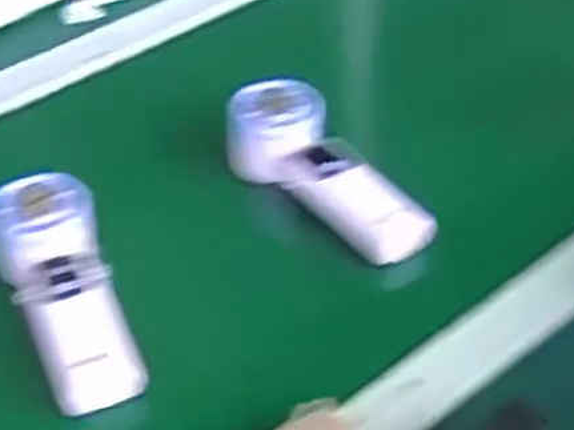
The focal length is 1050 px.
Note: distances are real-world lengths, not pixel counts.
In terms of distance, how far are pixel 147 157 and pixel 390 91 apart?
411 millimetres

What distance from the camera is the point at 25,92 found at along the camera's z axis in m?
0.83

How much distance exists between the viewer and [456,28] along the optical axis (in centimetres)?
113.3

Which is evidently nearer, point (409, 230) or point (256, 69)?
point (409, 230)

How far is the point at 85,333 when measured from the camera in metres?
0.63

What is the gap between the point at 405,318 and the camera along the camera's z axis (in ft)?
2.36

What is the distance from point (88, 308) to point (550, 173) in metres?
0.63

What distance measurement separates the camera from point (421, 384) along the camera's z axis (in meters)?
0.61

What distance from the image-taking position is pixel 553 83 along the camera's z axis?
1080 millimetres

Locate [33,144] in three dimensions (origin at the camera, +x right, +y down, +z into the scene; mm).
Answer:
(-199, -56, 816)

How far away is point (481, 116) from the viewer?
1150mm

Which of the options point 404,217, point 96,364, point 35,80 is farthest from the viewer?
point 35,80

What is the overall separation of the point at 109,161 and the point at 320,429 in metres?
0.36

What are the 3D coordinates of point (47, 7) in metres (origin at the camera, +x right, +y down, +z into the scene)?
(-0.212, -0.183, 0.917)

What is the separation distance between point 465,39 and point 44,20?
457 millimetres

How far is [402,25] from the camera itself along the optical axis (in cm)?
114.2

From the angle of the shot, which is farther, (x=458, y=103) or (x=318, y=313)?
(x=458, y=103)

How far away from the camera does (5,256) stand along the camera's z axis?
0.66 meters

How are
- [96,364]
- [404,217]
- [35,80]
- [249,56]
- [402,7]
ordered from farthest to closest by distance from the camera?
1. [402,7]
2. [249,56]
3. [35,80]
4. [404,217]
5. [96,364]

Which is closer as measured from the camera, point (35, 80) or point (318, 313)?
point (318, 313)

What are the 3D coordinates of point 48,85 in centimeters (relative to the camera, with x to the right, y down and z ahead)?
(-19.1, -10.4, 83.4)

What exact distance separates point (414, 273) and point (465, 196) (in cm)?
48.4

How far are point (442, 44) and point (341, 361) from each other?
534mm
